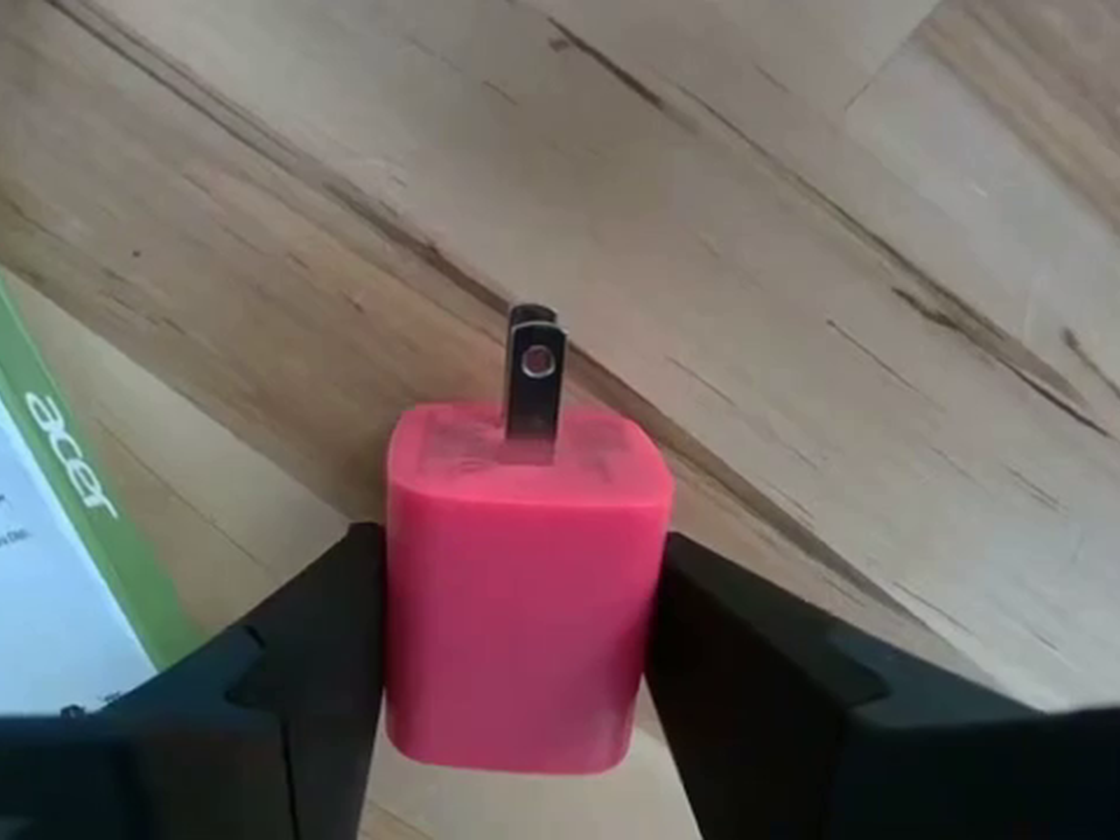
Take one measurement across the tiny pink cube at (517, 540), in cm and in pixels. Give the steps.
Real size: about 3.0 cm
Endpoints: (386, 540), (663, 540)
Size in the image = 663 - 386 = 277 px
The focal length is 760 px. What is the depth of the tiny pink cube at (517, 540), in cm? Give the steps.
Distance = focal length * real size / size in the image = 760 * 3.0 / 277 = 8.2 cm
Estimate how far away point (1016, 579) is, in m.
0.108
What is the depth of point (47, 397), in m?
0.110
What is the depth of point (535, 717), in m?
0.087
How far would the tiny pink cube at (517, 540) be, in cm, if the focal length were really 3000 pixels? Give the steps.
Distance = focal length * real size / size in the image = 3000 * 3.0 / 277 = 32.5 cm
